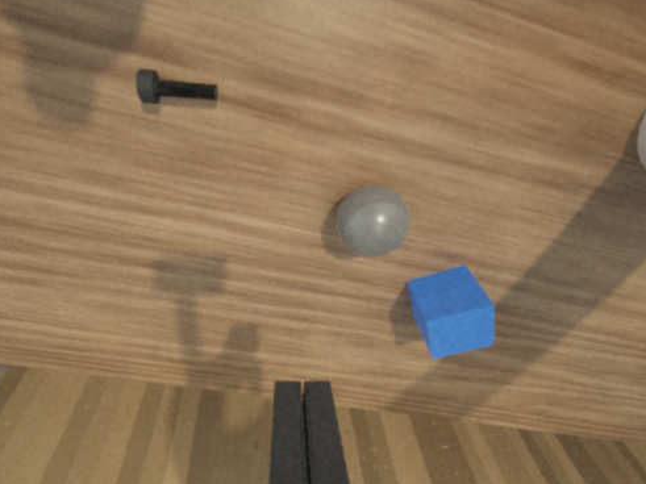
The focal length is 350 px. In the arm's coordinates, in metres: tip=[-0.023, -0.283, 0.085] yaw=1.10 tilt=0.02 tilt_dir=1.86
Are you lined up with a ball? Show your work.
Ball: pixel (372, 221)
Spot straight below the gripper: (286, 222)
Offset right in the picture ≈ 0.045 m
Offset up in the picture ≈ 0.023 m
Picture right, in the arm's axes = (cos(yaw), sin(yaw)) = (cos(1.10), sin(1.10)) = (0.454, 0.891)
Picture up, in the arm's axes = (-sin(yaw), cos(yaw)) = (-0.891, 0.454)
Move = offset right * picture right + offset up * picture up = 0.045 * (0.454, 0.891) + 0.023 * (-0.891, 0.454) = (0.000, 0.051) m
Target = tip + move = (-0.023, -0.283) + (0.000, 0.051) = (-0.023, -0.232) m
Length of the move = sqrt(0.000^2 + 0.051^2) = 0.051 m
Lined up (within 0.02 m)? 0.051 >= 0.02, so no
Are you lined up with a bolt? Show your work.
Bolt: pixel (165, 87)
Spot straight below the gripper: (286, 222)
Offset right in the picture ≈ -0.061 m
Offset up in the picture ≈ 0.083 m
Picture right, in the arm's axes = (cos(yaw), sin(yaw)) = (cos(1.10), sin(1.10)) = (0.454, 0.891)
Picture up, in the arm's axes = (-sin(yaw), cos(yaw)) = (-0.891, 0.454)
Move = offset right * picture right + offset up * picture up = -0.061 * (0.454, 0.891) + 0.083 * (-0.891, 0.454) = (-0.102, -0.017) m
Target = tip + move = (-0.023, -0.283) + (-0.102, -0.017) = (-0.125, -0.300) m
Length of the move = sqrt((-0.102)^2 + (-0.017)^2) = 0.103 m
Lined up (within 0.02 m)? 0.103 >= 0.02, so no
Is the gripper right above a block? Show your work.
Block: pixel (451, 312)
Spot straight below the gripper: (286, 222)
Offset right in the picture ≈ 0.109 m
Offset up in the picture ≈ -0.045 m
Picture right, in the arm's axes = (cos(yaw), sin(yaw)) = (cos(1.10), sin(1.10)) = (0.454, 0.891)
Picture up, in the arm's axes = (-sin(yaw), cos(yaw)) = (-0.891, 0.454)
Move = offset right * picture right + offset up * picture up = 0.109 * (0.454, 0.891) + (-0.045) * (-0.891, 0.454) = (0.090, 0.077) m
Target = tip + move = (-0.023, -0.283) + (0.090, 0.077) = (0.067, -0.206) m
Length of the move = sqrt(0.090^2 + 0.077^2) = 0.118 m
Lined up (within 0.02 m)? 0.118 >= 0.02, so no
